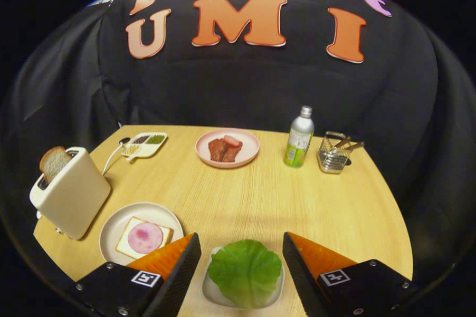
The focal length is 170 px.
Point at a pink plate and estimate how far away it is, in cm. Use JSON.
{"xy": [246, 154], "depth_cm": 53.0}
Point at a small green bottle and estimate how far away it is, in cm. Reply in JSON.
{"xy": [303, 124], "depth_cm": 39.6}
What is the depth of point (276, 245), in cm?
29.8
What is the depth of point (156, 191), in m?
0.404
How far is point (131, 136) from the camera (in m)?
0.652
